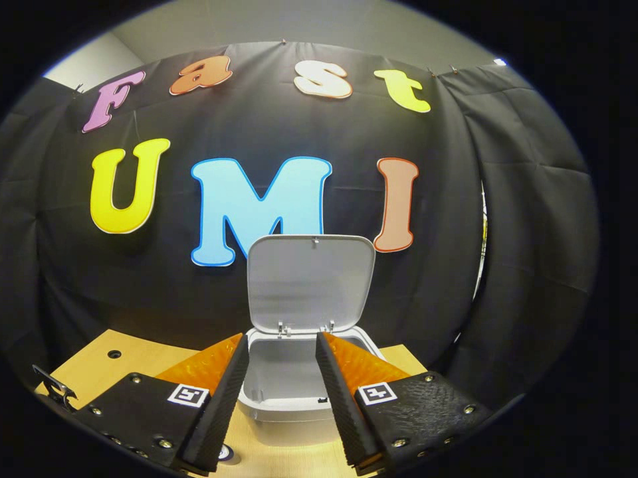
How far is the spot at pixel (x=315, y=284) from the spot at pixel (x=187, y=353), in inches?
21.2 in
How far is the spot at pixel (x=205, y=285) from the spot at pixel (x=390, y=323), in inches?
23.3 in
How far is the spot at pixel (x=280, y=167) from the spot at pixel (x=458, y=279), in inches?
27.9 in
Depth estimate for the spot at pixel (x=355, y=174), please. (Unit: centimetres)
51.9 cm
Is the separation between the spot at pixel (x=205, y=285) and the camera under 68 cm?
Yes
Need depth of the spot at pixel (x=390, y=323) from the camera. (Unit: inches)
25.2 in
